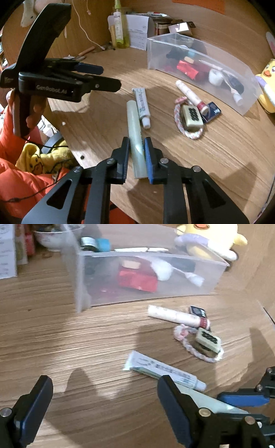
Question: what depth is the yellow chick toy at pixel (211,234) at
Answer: Relative to the camera, the yellow chick toy at pixel (211,234) sits at a depth of 13.4 inches.

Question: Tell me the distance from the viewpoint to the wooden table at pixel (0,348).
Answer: The z-distance from the camera to the wooden table at pixel (0,348) is 5.4 inches.

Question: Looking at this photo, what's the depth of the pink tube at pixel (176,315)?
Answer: The pink tube at pixel (176,315) has a depth from the camera of 8.4 inches.

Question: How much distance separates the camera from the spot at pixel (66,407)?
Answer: The spot at pixel (66,407) sits 4.9 inches from the camera.

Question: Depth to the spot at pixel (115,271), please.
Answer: The depth of the spot at pixel (115,271) is 6.9 inches.

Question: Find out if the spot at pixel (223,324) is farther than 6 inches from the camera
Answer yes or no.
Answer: yes

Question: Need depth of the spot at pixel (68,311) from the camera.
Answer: The distance between the camera and the spot at pixel (68,311) comes out to 7.6 inches.

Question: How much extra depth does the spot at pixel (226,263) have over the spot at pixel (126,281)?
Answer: The depth of the spot at pixel (226,263) exceeds that of the spot at pixel (126,281) by 2.3 inches.

